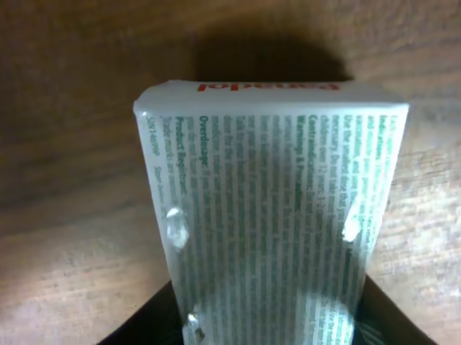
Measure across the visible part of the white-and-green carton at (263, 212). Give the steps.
True size ≈ 4.6 cm
Edges: (156, 212), (383, 213)
Size in the image = √((383 − 156)² + (213 − 212)²) = 227 px
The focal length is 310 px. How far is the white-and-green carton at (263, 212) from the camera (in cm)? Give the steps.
Depth = focal length × true size ÷ size in the image = 310 × 4.6 ÷ 227 = 6.3 cm
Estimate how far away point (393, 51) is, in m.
0.08
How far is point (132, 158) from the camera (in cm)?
9.2
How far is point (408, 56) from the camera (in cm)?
8.0
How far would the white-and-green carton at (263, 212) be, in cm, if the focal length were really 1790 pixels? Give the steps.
Depth = focal length × true size ÷ size in the image = 1790 × 4.6 ÷ 227 = 36.3 cm
